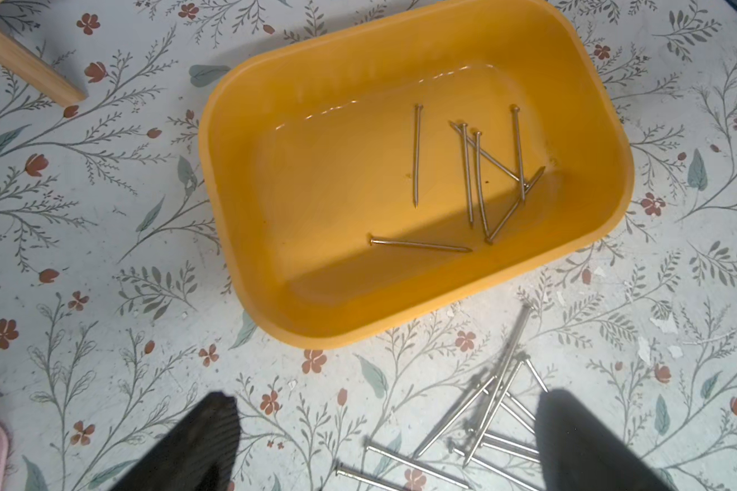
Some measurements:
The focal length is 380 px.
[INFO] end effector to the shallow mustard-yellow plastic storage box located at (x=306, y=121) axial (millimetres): 211
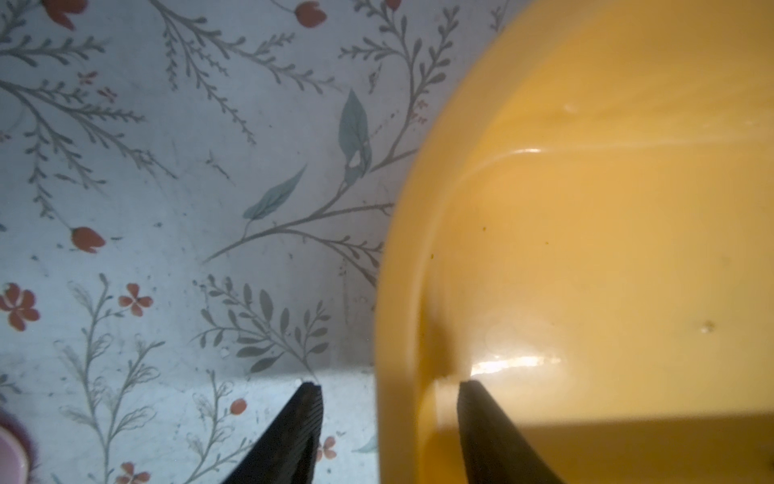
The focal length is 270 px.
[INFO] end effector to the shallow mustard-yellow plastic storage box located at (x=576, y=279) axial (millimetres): 21
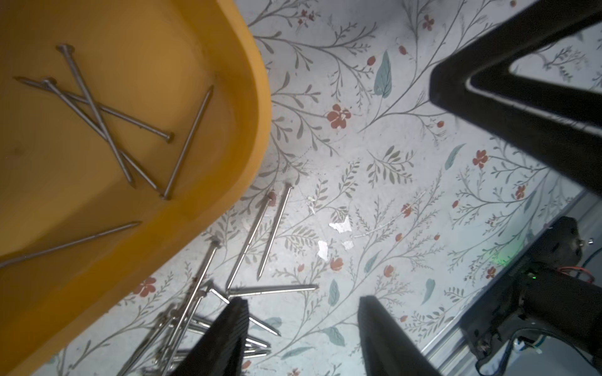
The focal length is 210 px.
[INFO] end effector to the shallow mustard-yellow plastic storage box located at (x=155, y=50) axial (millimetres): 80
